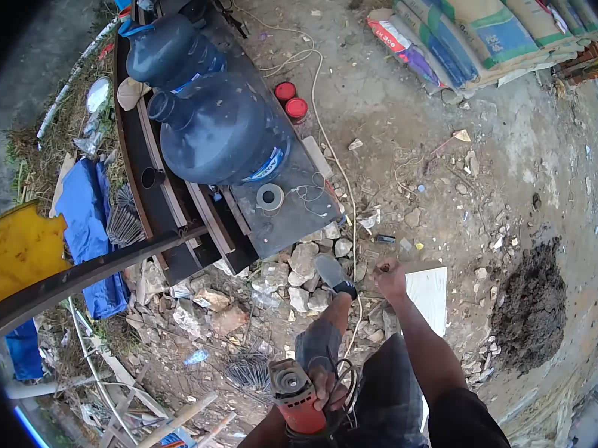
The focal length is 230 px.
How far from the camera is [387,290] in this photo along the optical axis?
0.50 metres

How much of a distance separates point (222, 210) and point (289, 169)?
30.0cm

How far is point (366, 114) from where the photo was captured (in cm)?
98.1

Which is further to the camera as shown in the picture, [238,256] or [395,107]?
[395,107]

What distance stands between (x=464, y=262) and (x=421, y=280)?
402mm

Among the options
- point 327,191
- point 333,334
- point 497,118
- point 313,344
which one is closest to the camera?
point 313,344

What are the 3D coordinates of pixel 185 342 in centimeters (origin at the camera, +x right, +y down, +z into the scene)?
(-72.1, 72.8, 116.6)

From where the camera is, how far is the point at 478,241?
916mm

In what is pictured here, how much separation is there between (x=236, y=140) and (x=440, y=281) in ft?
2.78

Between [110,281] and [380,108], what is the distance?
5.557ft

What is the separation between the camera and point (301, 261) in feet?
3.39

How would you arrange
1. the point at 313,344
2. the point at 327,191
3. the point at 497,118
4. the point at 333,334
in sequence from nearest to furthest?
the point at 313,344 → the point at 333,334 → the point at 327,191 → the point at 497,118

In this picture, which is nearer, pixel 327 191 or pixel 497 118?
pixel 327 191

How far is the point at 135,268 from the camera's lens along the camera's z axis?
1075 millimetres

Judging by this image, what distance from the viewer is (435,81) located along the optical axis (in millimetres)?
736

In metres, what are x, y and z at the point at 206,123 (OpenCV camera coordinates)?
(-0.178, -0.190, 0.382)

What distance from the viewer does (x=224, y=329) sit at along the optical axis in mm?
1093

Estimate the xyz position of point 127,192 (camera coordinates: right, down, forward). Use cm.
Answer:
(-94.3, -17.4, 98.6)

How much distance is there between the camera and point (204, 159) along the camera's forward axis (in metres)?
0.44

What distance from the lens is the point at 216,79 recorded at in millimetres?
388

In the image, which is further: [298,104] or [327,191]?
[298,104]

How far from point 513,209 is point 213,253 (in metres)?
1.55

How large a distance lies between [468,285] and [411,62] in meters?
1.16
